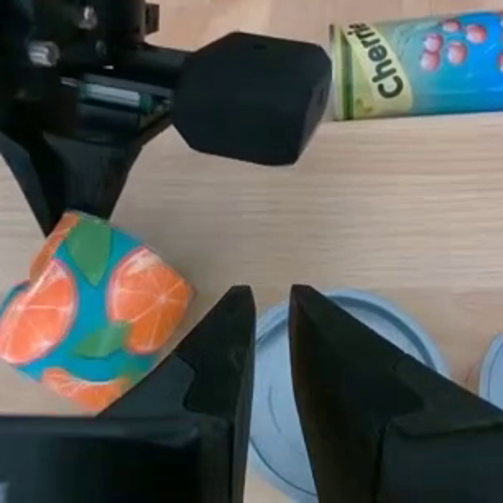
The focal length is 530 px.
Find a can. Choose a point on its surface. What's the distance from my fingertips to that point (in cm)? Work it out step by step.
Where the fingertips would meet: pixel (268, 305), depth ≈ 11.0 cm
Can: pixel (441, 64), depth ≈ 25.9 cm
Ahead = object depth - fingertip depth = 25.9 - 11.0 = 14.9 cm
Right of the fingertips ≈ 9.9 cm
Down from the fingertips ≈ -9.1 cm
Straight-line distance = sqrt(ahead^2 + right^2 + down^2) = sqrt(14.9^2 + 9.9^2 + (-9.1)^2) = 20.1 cm
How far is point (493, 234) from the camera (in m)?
0.229
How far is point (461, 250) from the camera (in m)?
0.228
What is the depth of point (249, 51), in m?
0.156
